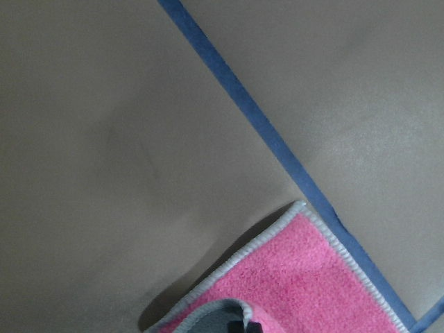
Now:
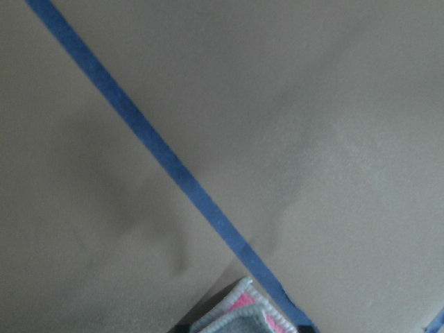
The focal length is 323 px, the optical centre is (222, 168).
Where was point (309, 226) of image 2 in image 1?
[362, 153]
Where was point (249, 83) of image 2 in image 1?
[307, 9]
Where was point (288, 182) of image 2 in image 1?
[342, 108]
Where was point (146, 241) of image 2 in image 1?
[207, 158]
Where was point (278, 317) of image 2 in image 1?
[331, 238]
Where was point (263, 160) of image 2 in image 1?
[319, 85]
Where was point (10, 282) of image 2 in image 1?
[86, 189]
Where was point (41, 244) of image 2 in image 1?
[114, 154]
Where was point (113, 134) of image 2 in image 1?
[179, 53]
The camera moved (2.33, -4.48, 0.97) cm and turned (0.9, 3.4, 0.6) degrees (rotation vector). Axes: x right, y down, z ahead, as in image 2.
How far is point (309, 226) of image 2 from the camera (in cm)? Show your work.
Match in image 1: (362, 153)
Lens distortion: small
With the camera's turn undone = (362, 153) rotated by (-0.9, -3.4, -0.6) degrees = (340, 157)
Parallax in y = 157 − 226 = -69 px
Pixels from centre = 157 − 168 = -11 px
Depth = (focal length × move down − pixels from centre × move ahead) ÷ parallax = (323 × (-4.48) − (-11) × 0.97) ÷ (-69) = (-1447.04 − (-10.67)) ÷ (-69) = -1436.37 ÷ (-69) = 20.8 cm
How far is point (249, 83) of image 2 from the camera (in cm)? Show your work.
Match in image 1: (307, 9)
Lens distortion: small
With the camera's turn undone = (307, 9) rotated by (-0.9, -3.4, -0.6) degrees = (285, 17)
Parallax in y = 17 − 83 = -66 px
Pixels from centre = 17 − 168 = -151 px
Depth = (focal length × move down − pixels from centre × move ahead) ÷ parallax = (323 × (-4.48) − (-151) × 0.97) ÷ (-66) = (-1447.04 − (-146.47)) ÷ (-66) = -1300.57 ÷ (-66) = 19.7 cm
